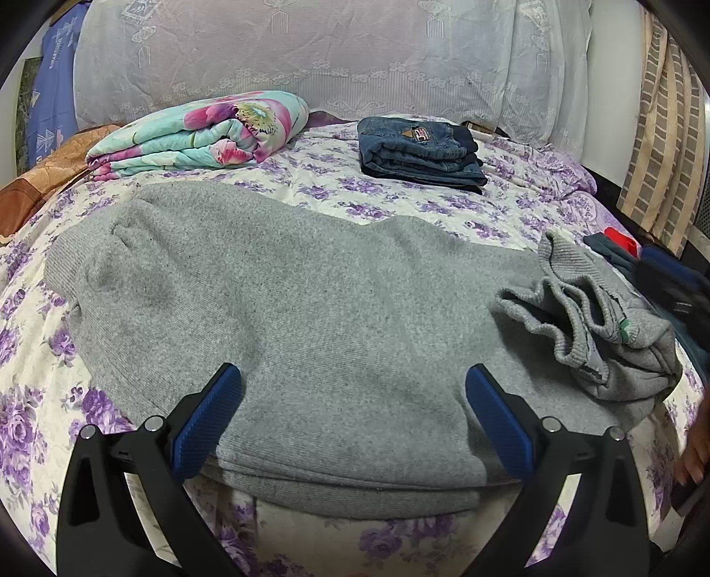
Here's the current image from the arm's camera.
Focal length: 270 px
Of the rolled floral quilt at (199, 133) and the spot at (458, 390), which is a longer way from the camera? -> the rolled floral quilt at (199, 133)
I want to know how far the floral bedsheet at (532, 186) is from the camera. -> 581 mm
Depth reading at the grey pants at (288, 310)? -> 136 mm
From where the camera sits, does the spot at (381, 333) lie nearer than the spot at (437, 219)? -> yes
Any idea how far the floral bedsheet at (532, 186) is from the grey pants at (288, 310)? -> 744 mm
